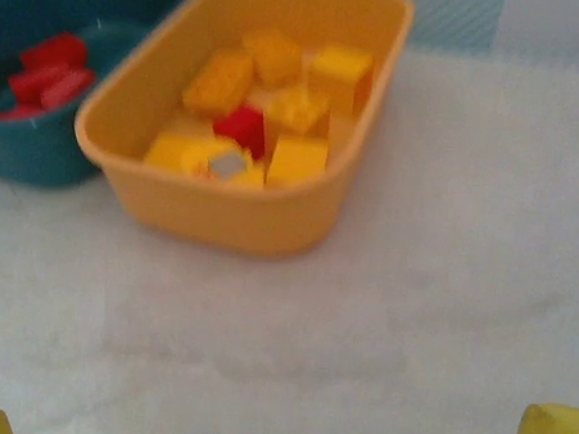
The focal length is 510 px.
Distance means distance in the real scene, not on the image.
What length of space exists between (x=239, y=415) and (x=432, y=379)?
0.09 meters

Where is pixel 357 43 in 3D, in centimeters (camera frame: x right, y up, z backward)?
(5.2, 13.3, -39.7)

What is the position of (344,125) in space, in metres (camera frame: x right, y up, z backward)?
(0.039, 0.065, -0.368)

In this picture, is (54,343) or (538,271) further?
(538,271)

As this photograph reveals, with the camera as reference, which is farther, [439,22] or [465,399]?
[439,22]

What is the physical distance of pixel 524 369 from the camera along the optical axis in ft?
0.80

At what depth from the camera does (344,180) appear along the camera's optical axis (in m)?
0.27

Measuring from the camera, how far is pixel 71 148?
0.30 metres

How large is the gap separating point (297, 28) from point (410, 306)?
0.805 feet

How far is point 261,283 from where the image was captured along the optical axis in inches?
11.05

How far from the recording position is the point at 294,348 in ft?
0.83

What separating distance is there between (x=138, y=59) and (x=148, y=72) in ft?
0.04

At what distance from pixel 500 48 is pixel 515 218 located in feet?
0.71

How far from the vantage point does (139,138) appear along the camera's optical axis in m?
0.33

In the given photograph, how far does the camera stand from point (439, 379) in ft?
0.79

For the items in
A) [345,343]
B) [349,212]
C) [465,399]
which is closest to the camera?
[465,399]

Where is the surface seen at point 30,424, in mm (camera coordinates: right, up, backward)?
(-123, -98, -226)

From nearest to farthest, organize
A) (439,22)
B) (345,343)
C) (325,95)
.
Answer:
(345,343) → (325,95) → (439,22)

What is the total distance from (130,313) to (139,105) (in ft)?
0.44

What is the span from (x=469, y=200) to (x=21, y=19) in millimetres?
382

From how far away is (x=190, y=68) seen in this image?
373 mm

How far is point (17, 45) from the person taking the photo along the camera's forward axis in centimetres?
41.4

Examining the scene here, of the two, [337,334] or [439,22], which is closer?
[337,334]
